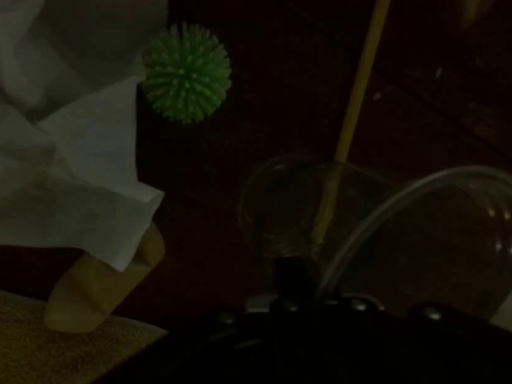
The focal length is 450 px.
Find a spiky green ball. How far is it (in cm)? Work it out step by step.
Pixel: (185, 84)
Opposite edges: (146, 71), (229, 76)
Size in pixels = sqrt((229 - 146)^2 + (76 - 71)^2) = 83 px
Physical size ≈ 3.3 cm
Depth = focal length * physical size / size in pixels = 450 * 3.3 / 83 = 17.9 cm
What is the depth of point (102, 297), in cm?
22.3
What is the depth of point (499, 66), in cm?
26.1
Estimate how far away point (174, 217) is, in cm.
23.9
